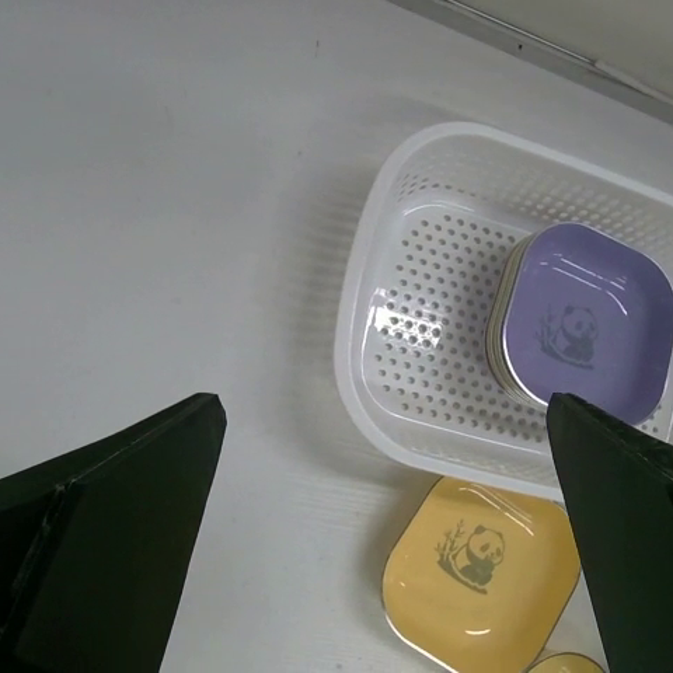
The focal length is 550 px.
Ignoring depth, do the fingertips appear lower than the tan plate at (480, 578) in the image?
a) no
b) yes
a
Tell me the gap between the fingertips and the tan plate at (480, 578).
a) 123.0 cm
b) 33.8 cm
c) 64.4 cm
b
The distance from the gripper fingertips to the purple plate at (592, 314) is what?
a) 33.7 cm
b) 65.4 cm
a
